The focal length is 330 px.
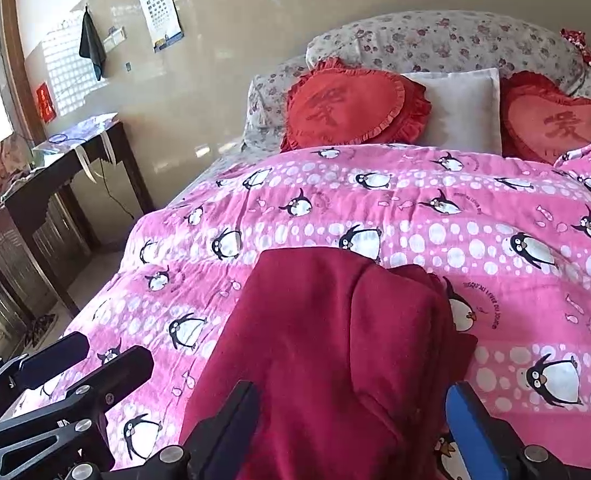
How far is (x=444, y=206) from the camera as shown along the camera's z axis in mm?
364

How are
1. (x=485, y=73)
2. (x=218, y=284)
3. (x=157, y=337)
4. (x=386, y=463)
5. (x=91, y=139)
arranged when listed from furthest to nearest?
(x=91, y=139), (x=485, y=73), (x=218, y=284), (x=157, y=337), (x=386, y=463)

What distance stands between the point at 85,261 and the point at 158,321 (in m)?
2.315

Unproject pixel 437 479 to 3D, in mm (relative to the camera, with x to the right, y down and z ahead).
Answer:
(91, 158, 164)

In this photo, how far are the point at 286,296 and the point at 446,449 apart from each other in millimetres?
177

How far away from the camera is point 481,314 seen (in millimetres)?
262

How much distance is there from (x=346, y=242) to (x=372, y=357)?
0.190m

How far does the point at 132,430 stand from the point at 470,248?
1.309 ft

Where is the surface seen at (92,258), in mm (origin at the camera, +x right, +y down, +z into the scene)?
(-1526, 64, 2167)

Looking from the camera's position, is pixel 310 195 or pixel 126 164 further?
pixel 126 164

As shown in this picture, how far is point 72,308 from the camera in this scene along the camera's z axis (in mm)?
1327

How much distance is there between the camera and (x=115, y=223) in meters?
2.089

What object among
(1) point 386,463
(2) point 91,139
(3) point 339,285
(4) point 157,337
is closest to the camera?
(1) point 386,463

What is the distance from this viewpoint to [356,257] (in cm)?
28.6

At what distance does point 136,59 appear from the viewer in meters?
1.416

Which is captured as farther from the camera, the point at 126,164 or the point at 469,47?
the point at 126,164

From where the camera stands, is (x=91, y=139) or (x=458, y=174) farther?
(x=91, y=139)

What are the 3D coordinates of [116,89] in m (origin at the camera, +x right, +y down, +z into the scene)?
(-1.025, -0.883, 1.546)

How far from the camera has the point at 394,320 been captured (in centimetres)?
22.1

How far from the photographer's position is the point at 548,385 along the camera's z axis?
19.0 centimetres

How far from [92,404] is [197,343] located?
0.255m

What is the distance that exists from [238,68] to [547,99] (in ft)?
3.883

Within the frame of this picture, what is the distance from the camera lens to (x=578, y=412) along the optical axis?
0.162 meters
